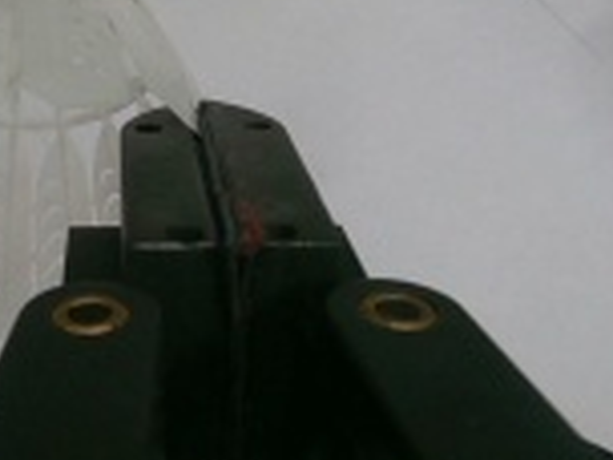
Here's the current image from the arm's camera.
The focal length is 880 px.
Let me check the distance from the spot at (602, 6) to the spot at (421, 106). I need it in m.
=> 0.075 metres
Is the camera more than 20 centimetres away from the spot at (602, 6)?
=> Yes
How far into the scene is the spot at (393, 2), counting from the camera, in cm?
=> 27.9 centimetres
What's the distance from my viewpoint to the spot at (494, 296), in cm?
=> 26.3 centimetres
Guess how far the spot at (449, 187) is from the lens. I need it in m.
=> 0.268 metres
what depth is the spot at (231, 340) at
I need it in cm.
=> 8.9 centimetres
